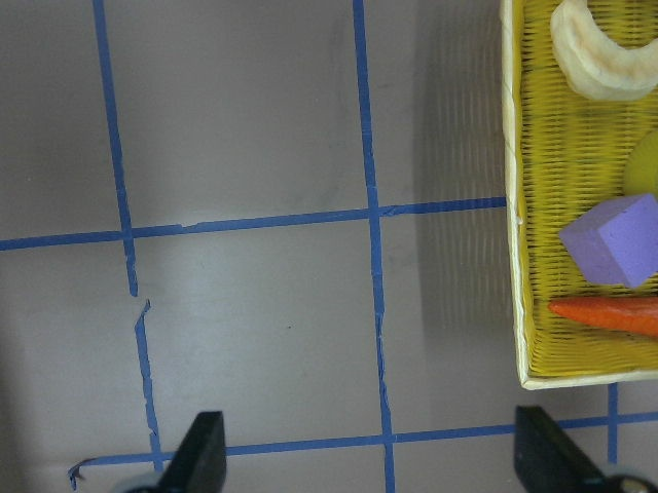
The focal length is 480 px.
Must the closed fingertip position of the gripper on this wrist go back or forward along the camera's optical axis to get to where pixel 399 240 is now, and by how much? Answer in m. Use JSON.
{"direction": "forward", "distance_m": 0.313}

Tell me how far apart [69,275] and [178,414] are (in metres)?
0.180

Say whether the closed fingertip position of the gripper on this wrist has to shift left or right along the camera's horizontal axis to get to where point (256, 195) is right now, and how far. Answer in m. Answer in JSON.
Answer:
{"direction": "left", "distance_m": 0.084}

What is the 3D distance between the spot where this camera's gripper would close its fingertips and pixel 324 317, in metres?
0.325

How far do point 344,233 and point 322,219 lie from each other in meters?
0.027

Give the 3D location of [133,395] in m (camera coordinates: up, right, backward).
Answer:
(-0.154, -0.205, -0.497)

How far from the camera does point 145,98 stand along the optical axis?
455 mm

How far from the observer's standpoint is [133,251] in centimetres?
47.5

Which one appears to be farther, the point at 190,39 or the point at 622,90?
the point at 190,39

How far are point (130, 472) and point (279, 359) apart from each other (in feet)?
0.674

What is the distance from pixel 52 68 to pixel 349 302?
363 mm

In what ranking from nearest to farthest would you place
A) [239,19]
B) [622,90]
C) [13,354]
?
1. [622,90]
2. [239,19]
3. [13,354]

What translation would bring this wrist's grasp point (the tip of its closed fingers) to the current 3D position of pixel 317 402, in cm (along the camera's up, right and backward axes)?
(-10.3, -2.6, -33.7)

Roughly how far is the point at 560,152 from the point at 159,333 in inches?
17.08

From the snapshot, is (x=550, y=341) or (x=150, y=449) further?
(x=150, y=449)

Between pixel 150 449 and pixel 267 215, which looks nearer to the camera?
pixel 267 215

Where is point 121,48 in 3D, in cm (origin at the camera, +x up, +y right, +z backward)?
(18.8, -19.6, -44.8)

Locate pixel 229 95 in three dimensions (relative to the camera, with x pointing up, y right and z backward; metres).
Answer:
(0.146, -0.096, -0.454)

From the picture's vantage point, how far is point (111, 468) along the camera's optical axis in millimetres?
508

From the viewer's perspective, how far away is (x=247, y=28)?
446 millimetres

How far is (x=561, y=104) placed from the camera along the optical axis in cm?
45.0

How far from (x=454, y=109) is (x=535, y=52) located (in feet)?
0.287

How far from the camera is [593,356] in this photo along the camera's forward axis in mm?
434

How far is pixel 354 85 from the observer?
45.3 cm

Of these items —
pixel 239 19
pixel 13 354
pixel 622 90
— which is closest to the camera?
pixel 622 90

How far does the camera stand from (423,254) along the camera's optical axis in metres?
0.475

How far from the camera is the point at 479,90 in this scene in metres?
0.454
